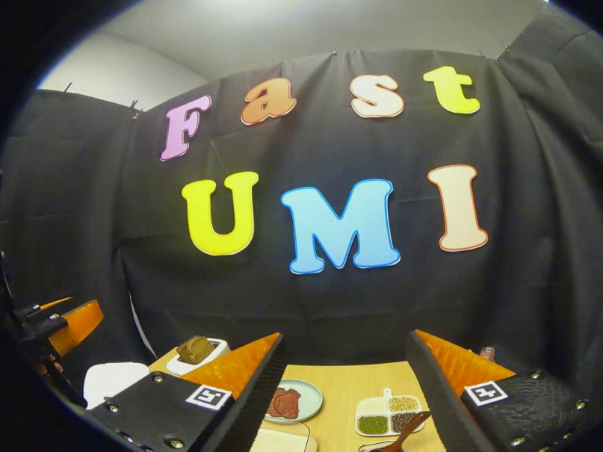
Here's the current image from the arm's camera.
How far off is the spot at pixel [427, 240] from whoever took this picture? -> Estimated at 0.623 meters.
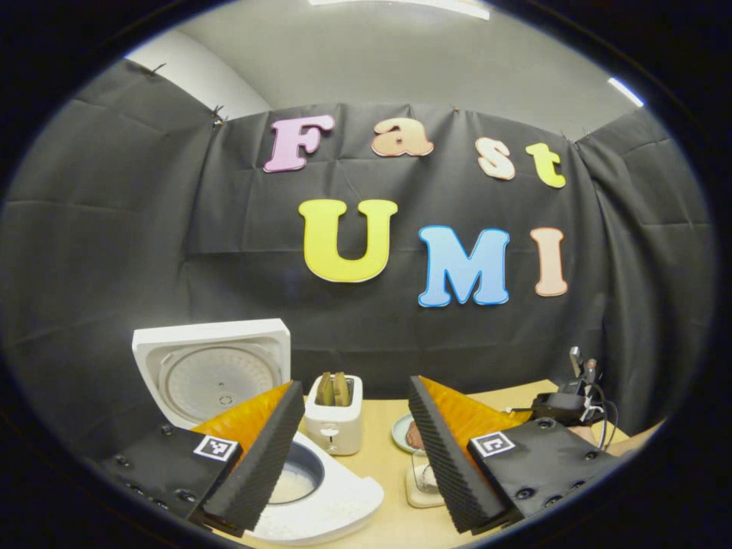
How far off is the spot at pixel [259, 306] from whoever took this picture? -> Estimated at 0.821 meters.
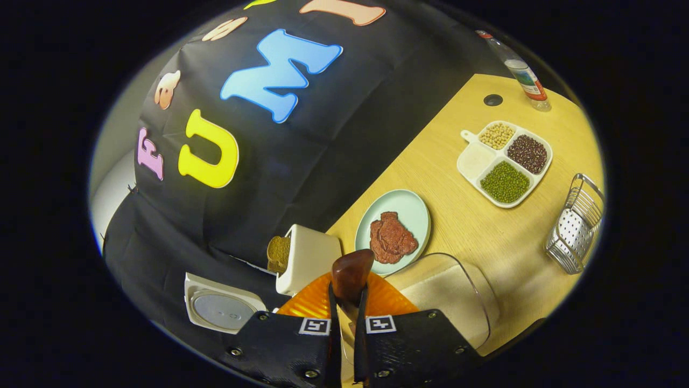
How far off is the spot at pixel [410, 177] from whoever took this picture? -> Estimated at 0.394 meters.
